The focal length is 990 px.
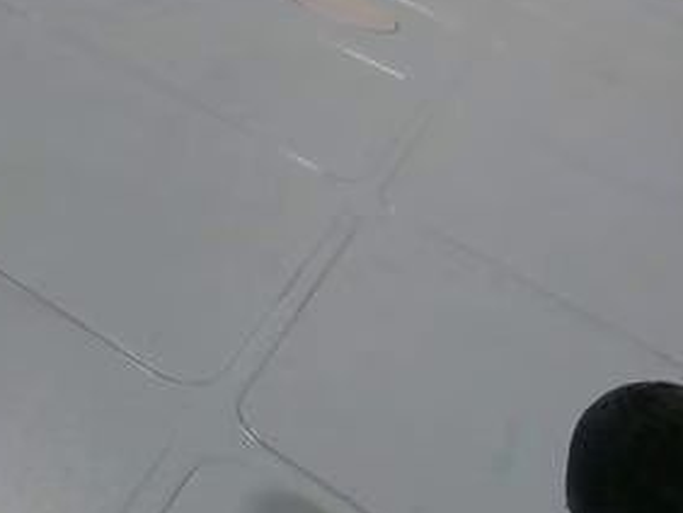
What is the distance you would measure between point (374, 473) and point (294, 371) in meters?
0.028

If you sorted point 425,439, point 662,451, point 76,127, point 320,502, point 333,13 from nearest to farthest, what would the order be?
1. point 662,451
2. point 320,502
3. point 425,439
4. point 76,127
5. point 333,13

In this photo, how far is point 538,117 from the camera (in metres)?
0.381

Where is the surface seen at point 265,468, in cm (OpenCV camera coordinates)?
(-1.3, 3.5, 16.2)

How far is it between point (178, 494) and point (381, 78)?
0.240 meters

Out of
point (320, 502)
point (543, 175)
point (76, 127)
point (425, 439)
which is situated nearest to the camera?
point (320, 502)

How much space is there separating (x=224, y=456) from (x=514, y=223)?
14.9cm

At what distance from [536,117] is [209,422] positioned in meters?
0.248

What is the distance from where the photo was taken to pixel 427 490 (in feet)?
0.563

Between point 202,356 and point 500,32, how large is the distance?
33.1 cm

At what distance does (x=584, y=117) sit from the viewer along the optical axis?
0.401 m

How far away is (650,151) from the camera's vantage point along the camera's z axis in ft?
1.280

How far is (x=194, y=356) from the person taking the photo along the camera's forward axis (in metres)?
0.181

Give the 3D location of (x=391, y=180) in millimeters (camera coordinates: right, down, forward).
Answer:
(13, -21, 284)

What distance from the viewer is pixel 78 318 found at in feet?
0.588

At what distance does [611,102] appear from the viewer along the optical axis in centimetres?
43.1

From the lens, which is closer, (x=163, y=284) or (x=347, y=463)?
(x=347, y=463)

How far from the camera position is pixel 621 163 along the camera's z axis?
1.194 ft

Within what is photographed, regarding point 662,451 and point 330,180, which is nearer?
point 662,451

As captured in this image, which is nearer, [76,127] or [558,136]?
[76,127]

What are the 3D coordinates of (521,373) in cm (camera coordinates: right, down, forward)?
(3.8, 2.6, 21.6)

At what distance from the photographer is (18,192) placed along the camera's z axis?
21.1 centimetres
